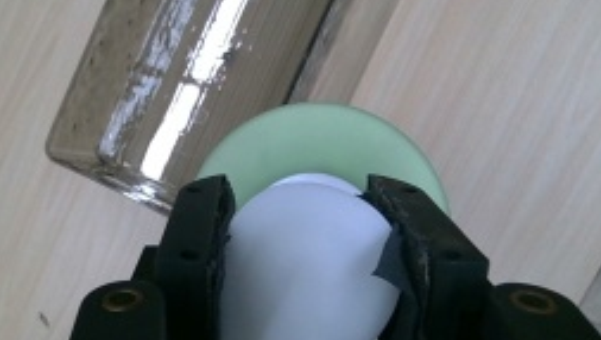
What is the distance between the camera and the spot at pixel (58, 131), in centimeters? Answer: Its depth is about 37.0 cm.
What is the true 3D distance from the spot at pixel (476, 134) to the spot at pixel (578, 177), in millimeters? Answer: roughly 80 mm
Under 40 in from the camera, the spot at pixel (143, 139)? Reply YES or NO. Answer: YES
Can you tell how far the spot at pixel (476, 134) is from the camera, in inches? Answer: Its depth is about 16.2 in.
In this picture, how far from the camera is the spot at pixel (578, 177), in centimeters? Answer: 40.4 cm.
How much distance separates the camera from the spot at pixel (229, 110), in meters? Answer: I'd estimate 0.431 m.
